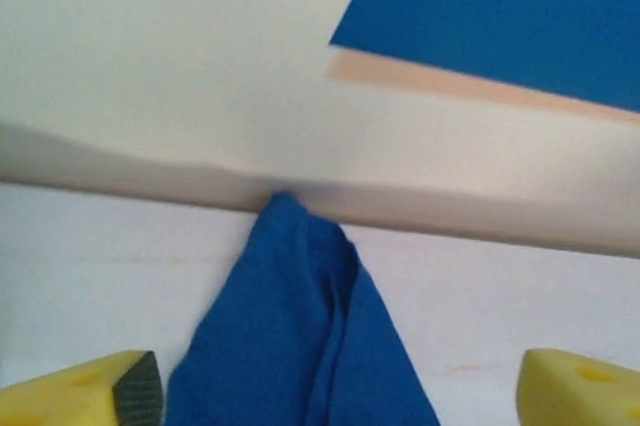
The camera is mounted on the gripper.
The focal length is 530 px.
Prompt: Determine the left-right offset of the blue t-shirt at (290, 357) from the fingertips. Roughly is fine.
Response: 2 centimetres to the left

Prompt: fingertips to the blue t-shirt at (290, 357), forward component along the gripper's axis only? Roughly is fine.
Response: 11 centimetres

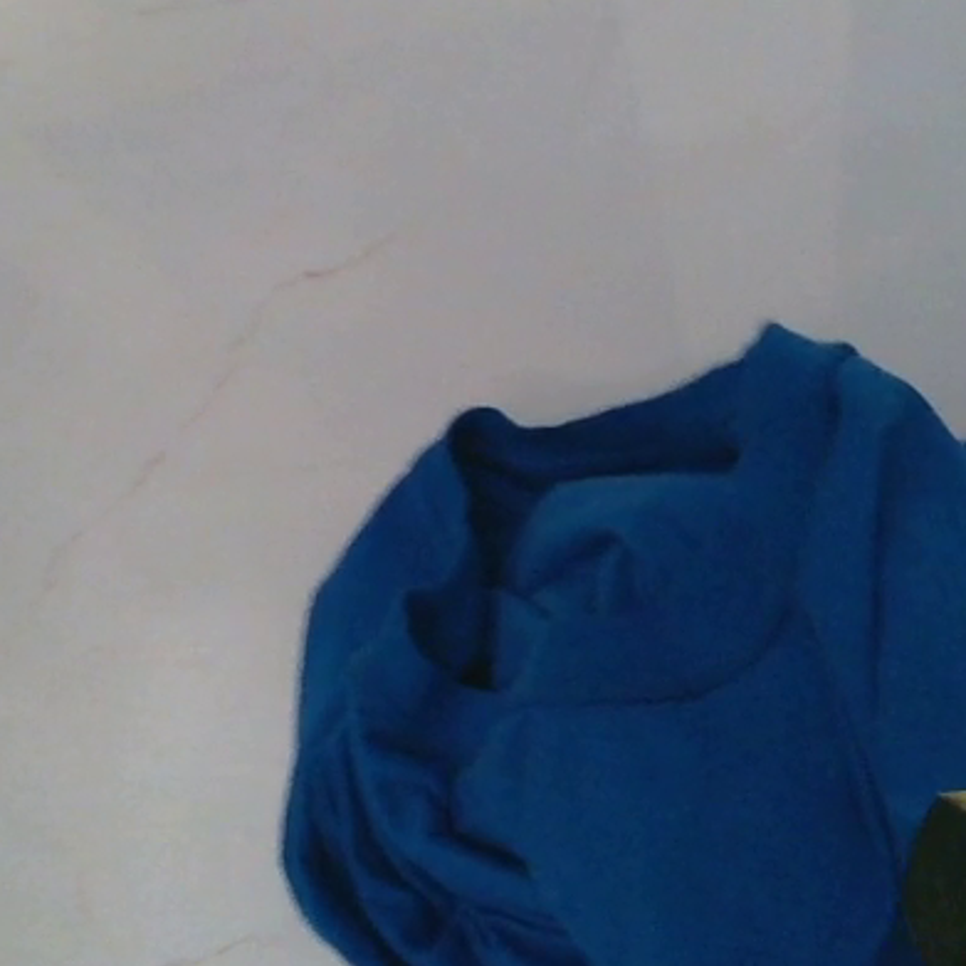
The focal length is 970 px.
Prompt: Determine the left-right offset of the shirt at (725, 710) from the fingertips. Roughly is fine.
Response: 6 centimetres to the right

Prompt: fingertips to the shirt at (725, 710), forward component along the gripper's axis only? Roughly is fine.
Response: 9 centimetres

